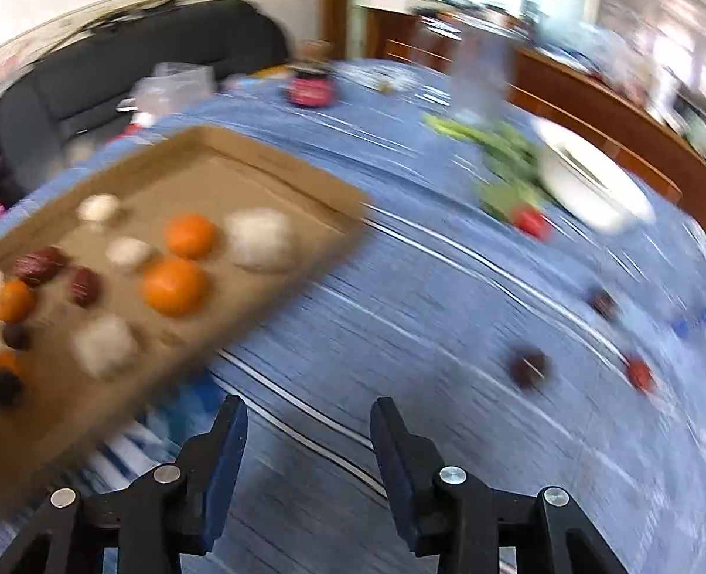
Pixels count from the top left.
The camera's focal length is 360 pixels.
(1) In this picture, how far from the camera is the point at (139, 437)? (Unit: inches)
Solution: 5.7 in.
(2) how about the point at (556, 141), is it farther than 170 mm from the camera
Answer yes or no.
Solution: yes
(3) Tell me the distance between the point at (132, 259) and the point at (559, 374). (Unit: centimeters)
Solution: About 28.0 cm.
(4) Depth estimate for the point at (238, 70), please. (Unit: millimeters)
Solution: 1047 mm.
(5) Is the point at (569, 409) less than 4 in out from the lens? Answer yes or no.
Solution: no
